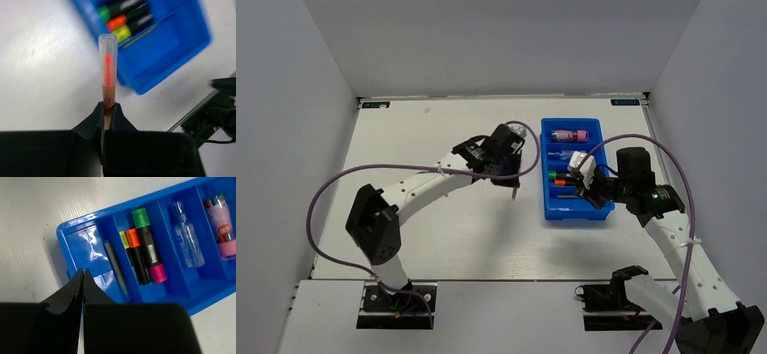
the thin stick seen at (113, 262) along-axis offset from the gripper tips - 112 mm.
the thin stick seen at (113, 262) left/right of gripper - Right.
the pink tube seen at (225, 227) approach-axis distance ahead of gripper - 173 mm.
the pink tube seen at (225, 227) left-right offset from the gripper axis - Right by 261 mm.
